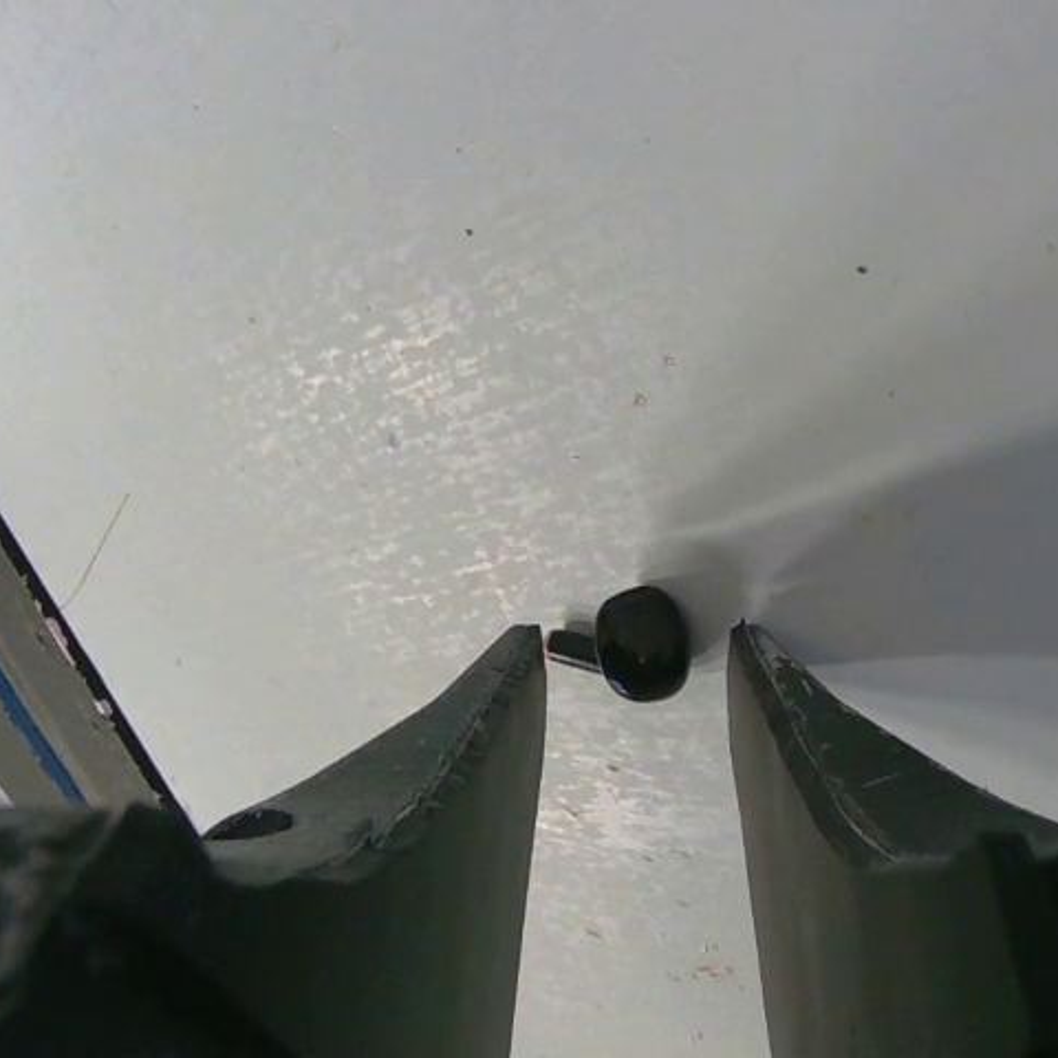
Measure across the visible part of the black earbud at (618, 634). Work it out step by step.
Physical size: about 1.7 cm
Endpoints: (618, 594), (618, 693)
Size in the image = 693 - 594 = 99 px
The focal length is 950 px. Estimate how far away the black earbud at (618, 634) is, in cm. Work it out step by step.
Distance from the camera = focal length * physical size / size in the image = 950 * 1.7 / 99 = 16.3 cm
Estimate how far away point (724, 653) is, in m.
0.154
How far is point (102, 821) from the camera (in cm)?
3.4
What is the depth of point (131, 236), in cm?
18.3
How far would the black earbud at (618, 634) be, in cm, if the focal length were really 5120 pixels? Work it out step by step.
Distance from the camera = focal length * physical size / size in the image = 5120 * 1.7 / 99 = 87.9 cm
